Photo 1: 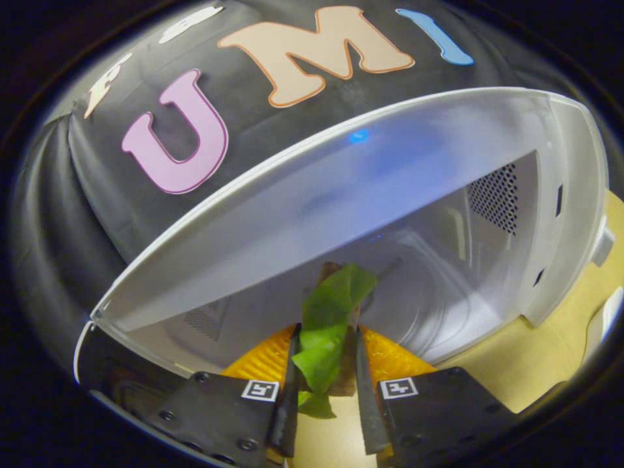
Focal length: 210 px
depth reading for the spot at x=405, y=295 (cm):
21
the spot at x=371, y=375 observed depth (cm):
7
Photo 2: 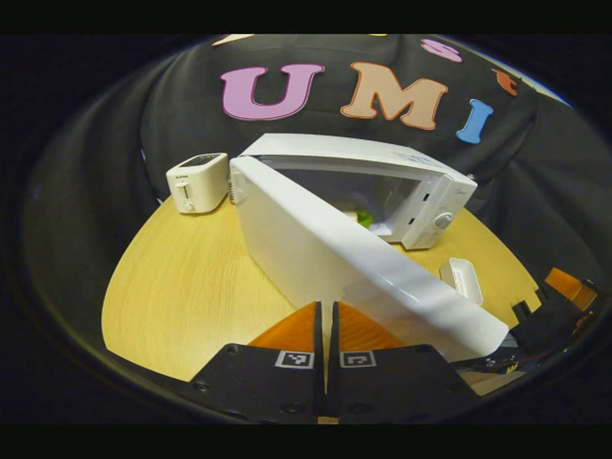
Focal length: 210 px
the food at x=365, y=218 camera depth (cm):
42
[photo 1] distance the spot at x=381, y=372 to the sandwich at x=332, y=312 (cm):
5
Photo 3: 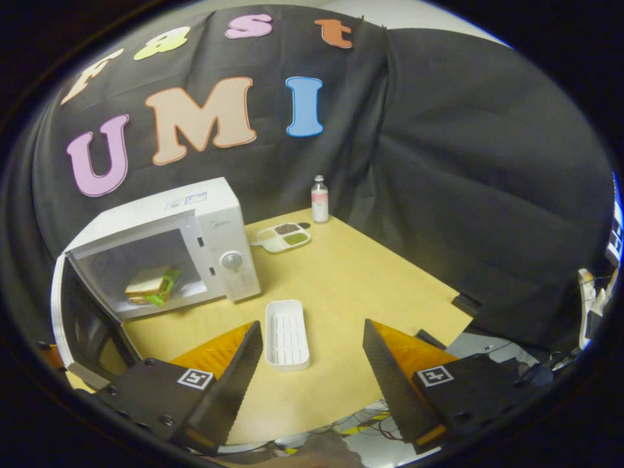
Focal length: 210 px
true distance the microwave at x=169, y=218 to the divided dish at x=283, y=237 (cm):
41
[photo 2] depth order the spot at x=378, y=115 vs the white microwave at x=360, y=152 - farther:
spot at x=378, y=115
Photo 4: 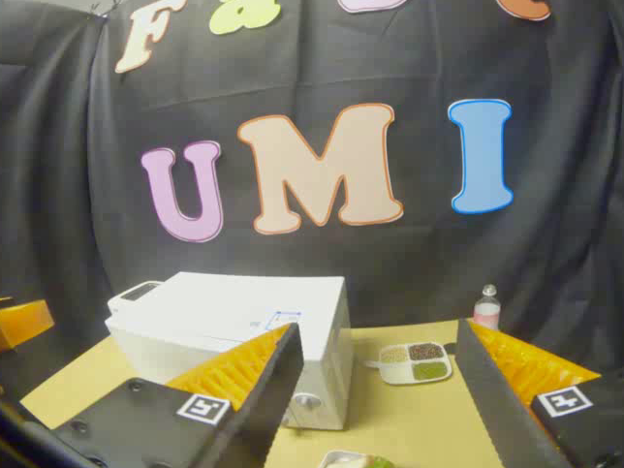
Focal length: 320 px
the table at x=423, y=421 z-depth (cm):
45
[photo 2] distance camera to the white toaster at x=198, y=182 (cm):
46
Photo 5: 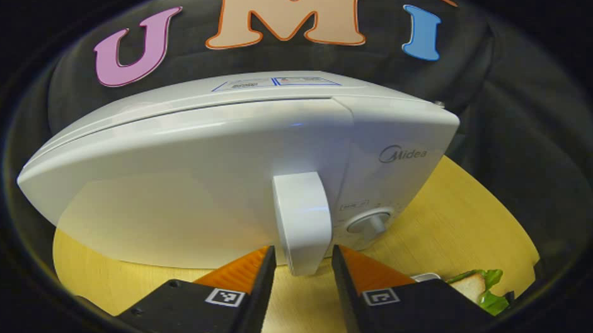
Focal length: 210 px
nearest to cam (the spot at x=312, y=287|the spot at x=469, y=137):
spot at x=312, y=287
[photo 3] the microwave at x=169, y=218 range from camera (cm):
30
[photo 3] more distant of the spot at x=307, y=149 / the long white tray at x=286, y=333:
spot at x=307, y=149
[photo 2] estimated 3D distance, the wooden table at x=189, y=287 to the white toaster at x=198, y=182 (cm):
29
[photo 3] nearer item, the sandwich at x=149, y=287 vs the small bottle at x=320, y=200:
sandwich
